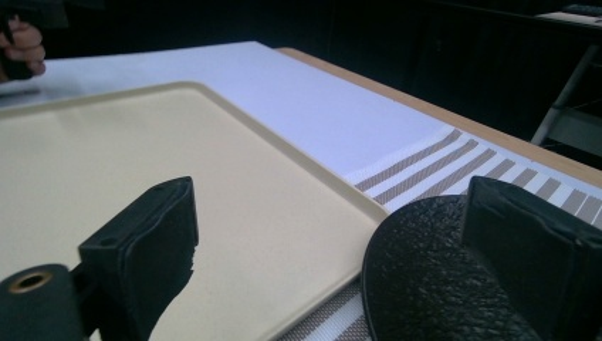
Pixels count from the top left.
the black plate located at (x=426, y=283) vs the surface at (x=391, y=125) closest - The black plate located at (x=426, y=283).
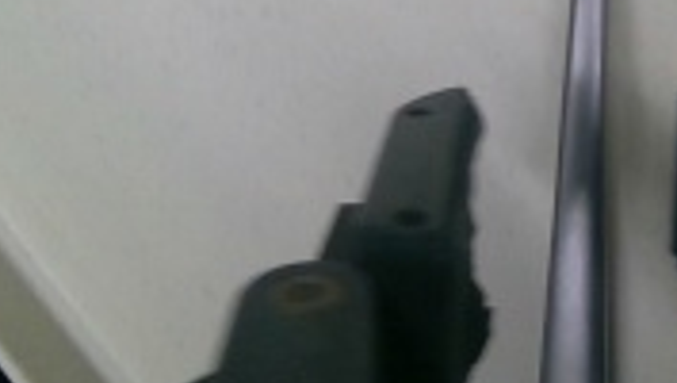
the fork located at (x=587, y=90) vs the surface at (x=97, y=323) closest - The fork located at (x=587, y=90).
